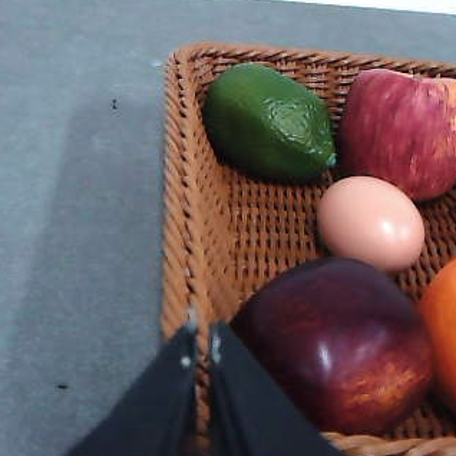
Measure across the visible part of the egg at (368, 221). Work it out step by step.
Physical size ≈ 5.1 cm
Endpoints: (317, 204), (423, 239)
Size in the image = √((423 − 317)² + (239 − 204)²) = 112 px
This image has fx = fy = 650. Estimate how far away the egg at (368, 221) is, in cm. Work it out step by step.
Depth = focal length × physical size / size in the image = 650 × 5.1 / 112 = 29.6 cm
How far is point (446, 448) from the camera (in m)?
0.172
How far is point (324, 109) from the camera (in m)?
0.360
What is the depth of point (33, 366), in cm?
26.2
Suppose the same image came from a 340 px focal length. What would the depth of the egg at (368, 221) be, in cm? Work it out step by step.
Depth = focal length × physical size / size in the image = 340 × 5.1 / 112 = 15.5 cm
